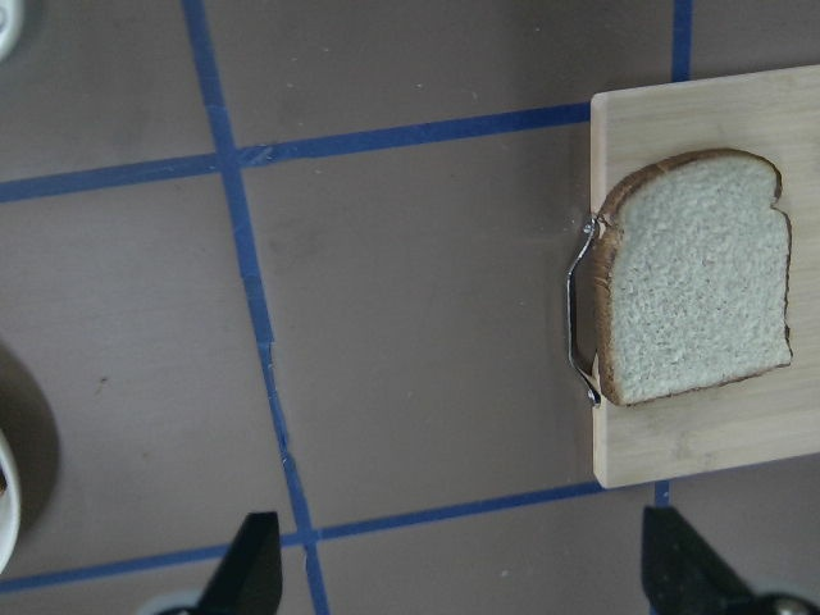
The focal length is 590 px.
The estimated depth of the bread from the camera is 31 cm.
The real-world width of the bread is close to 11 cm.
